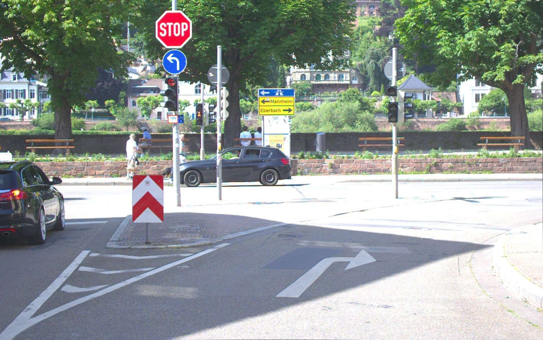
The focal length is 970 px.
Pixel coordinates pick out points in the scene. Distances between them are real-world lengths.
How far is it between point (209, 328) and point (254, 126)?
110 feet

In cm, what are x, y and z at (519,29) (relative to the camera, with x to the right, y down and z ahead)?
(1164, -633, 4517)

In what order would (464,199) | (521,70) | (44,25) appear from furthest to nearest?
(521,70), (44,25), (464,199)

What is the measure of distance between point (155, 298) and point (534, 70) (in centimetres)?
4013

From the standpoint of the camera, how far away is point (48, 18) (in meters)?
41.2

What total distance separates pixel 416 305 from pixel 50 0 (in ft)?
102

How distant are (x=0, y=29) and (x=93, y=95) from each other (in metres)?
5.03

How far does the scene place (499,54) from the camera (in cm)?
4496

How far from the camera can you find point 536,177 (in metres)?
37.4

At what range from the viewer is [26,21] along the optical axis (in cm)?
4323

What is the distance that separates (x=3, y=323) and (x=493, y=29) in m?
37.8

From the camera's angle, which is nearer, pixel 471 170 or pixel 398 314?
pixel 398 314

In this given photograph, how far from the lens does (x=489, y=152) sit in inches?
1623

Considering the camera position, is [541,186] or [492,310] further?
[541,186]

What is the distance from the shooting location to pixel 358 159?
39.9 m

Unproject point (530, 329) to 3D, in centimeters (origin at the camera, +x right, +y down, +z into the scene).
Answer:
(233, 144, 867)

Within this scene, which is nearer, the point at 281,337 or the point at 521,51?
the point at 281,337

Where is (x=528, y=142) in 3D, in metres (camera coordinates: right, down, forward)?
(11.41, -1.04, 42.69)

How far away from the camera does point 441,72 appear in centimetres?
5233

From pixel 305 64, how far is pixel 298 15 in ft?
9.95

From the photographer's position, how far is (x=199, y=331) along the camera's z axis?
333 inches

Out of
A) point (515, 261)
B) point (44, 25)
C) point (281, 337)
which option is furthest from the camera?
point (44, 25)

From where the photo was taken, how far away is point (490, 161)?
132ft
